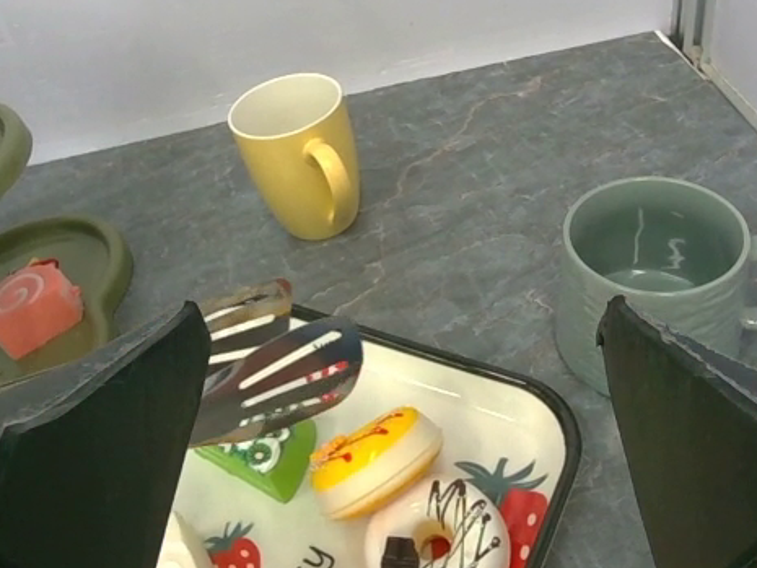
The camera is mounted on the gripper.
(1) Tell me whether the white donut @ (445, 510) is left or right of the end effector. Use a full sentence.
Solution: With the gripper as reference, the white donut @ (445, 510) sits to the right.
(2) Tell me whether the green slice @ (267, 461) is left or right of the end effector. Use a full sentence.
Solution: With the gripper as reference, the green slice @ (267, 461) sits to the left.
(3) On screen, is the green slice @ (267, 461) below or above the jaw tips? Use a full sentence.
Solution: The green slice @ (267, 461) appears below the jaw tips in the picture.
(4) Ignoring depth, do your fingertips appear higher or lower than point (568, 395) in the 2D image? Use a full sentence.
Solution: In the 2D image, the fingertips appear higher than point (568, 395).
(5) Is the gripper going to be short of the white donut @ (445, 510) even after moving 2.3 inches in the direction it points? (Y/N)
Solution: N
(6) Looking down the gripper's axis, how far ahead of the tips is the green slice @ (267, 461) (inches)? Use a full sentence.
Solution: Only counting the approach direction, the green slice @ (267, 461) is forward of the fingertip plane by 2.1 inches.
